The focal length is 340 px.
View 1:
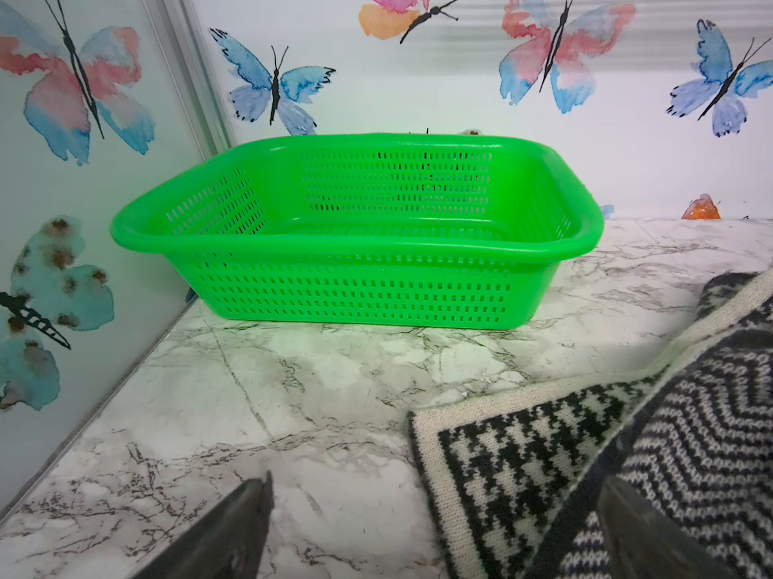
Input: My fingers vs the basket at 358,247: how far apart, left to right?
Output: left: 4.4 centimeters
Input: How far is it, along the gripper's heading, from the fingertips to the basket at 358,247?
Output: 14.7 centimeters
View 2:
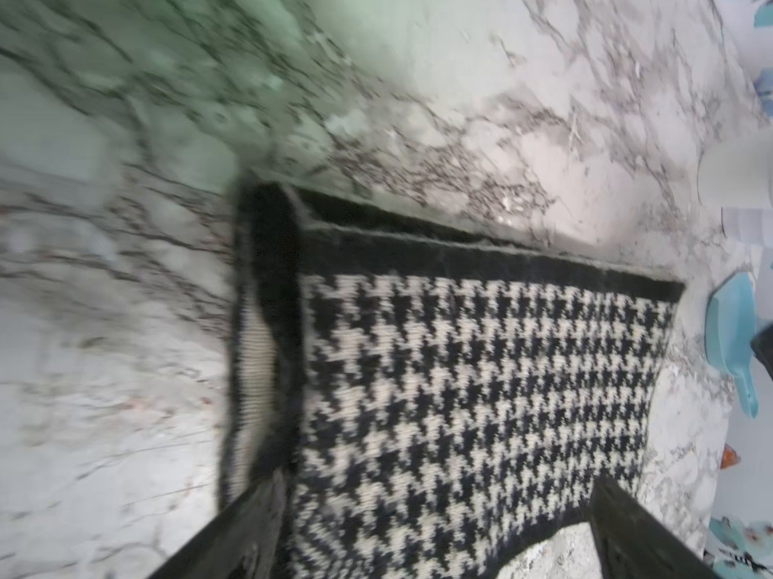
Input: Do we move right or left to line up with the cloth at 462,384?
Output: right
